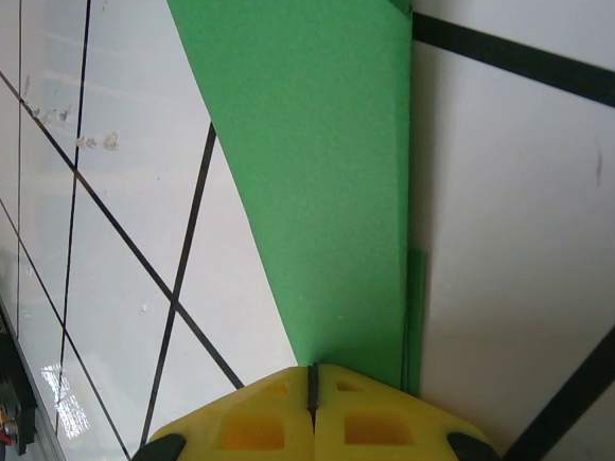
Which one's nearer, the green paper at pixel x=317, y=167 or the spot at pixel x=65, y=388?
The green paper at pixel x=317, y=167 is nearer the lens.
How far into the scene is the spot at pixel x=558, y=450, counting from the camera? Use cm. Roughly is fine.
Depth: 6 centimetres.
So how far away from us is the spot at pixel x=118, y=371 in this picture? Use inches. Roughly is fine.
The spot at pixel x=118, y=371 sits about 7 inches away.
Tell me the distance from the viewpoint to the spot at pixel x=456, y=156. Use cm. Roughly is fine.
It's about 7 centimetres away.
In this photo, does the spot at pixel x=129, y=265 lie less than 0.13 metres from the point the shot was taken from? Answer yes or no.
no
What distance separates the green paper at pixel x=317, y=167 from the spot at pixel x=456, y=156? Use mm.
Somewhere around 26 millimetres.
